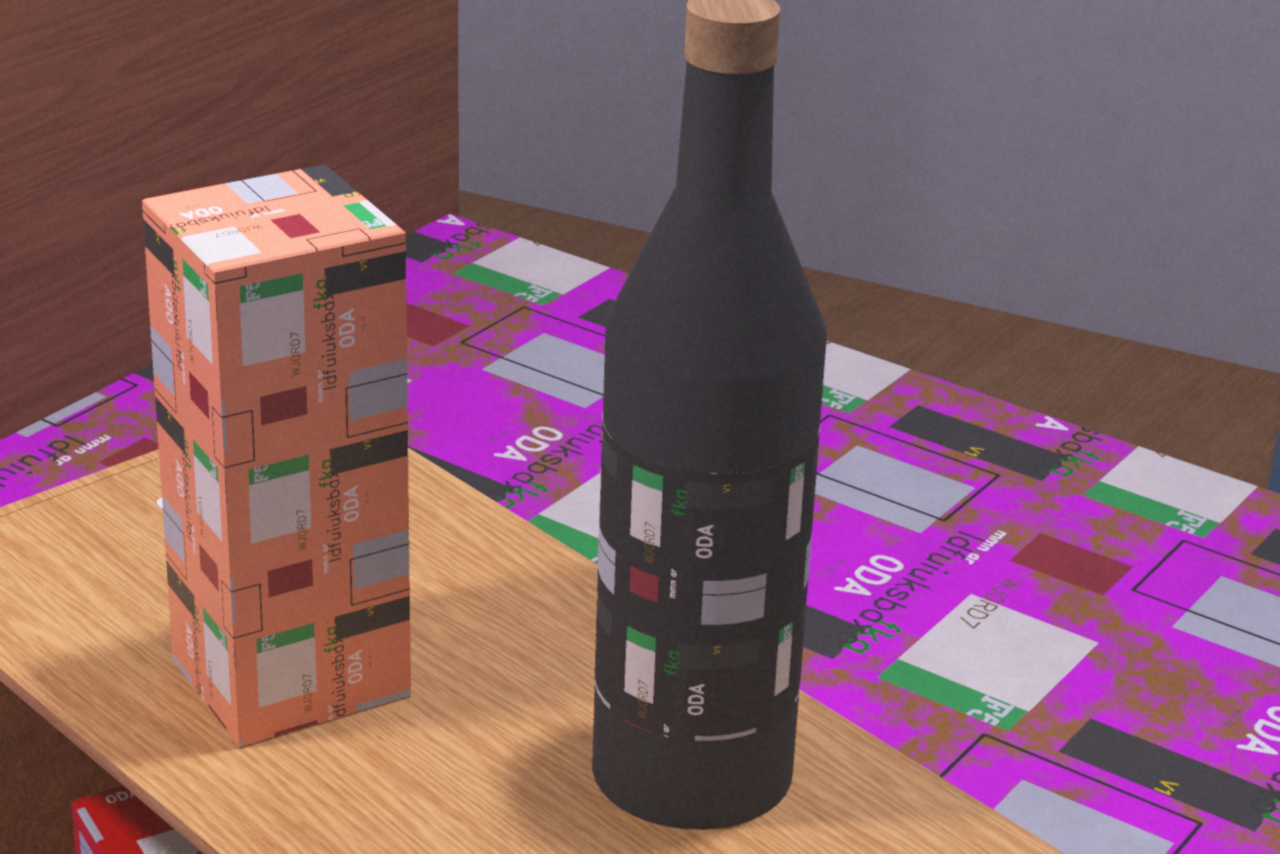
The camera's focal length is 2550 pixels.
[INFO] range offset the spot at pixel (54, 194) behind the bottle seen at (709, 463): 85.7 cm
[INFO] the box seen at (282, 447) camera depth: 91.4 cm
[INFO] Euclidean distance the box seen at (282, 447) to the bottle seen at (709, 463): 16.2 cm
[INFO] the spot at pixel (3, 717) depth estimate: 114.9 cm
